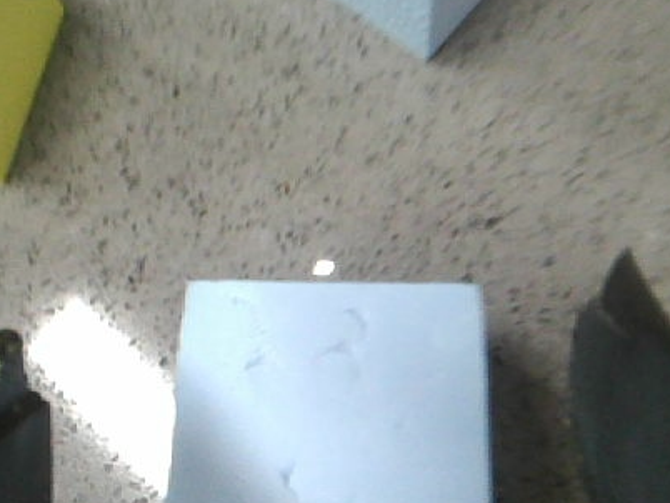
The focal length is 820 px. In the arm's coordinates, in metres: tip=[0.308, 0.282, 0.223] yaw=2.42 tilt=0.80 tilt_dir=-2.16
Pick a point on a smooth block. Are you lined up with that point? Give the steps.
Smooth block: at (332, 430)
Spot straight below the gripper: (333, 418)
Offset right in the picture ≈ -0.001 m
Offset up in the picture ≈ -0.002 m
Picture right, in the arm's axes = (cos(yaw), sin(yaw)) = (cos(2.42), sin(2.42)) = (-0.751, 0.661)
Picture up, in the arm's axes = (-sin(yaw), cos(yaw)) = (-0.661, -0.751)
Move = offset right * picture right + offset up * picture up = -0.001 * (-0.751, 0.661) + (-0.002) * (-0.661, -0.751) = (0.002, 0.001) m
New position = tip + move = (0.308, 0.282) + (0.002, 0.001) = (0.310, 0.283) m
Length of the move = sqrt(0.002^2 + 0.001^2) = 0.002 m
Lined up (within 0.02 m)? 0.002 < 0.02, so yes
